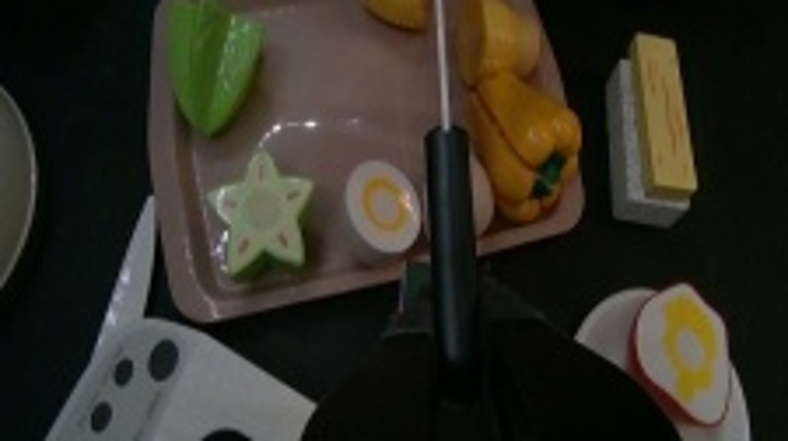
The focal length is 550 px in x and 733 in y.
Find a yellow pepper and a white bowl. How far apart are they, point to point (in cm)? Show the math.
Yellow pepper: pixel (527, 141), depth ≈ 24.4 cm
White bowl: pixel (12, 148), depth ≈ 22.9 cm
Gap in the image plane ≈ 21.9 cm
Depth gap = 24.4 - 22.9 = 1.5 cm
Distance = √(gap in the image plane² + depth gap²) = √(21.9² + 1.5²) = 22.0 cm
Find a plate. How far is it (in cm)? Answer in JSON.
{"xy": [337, 89], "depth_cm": 28.0}
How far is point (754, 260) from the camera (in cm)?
29.5
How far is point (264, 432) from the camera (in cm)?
22.1
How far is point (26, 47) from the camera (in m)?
0.260
